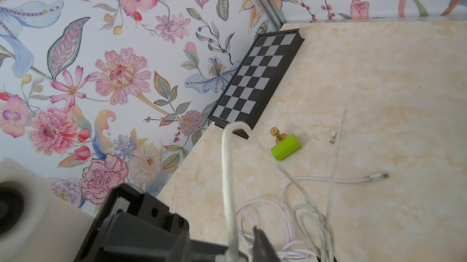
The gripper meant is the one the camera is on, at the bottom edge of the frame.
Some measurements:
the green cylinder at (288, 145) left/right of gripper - right
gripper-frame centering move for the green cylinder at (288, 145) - right by 13 centimetres and down by 15 centimetres
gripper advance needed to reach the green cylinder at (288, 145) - 32 centimetres
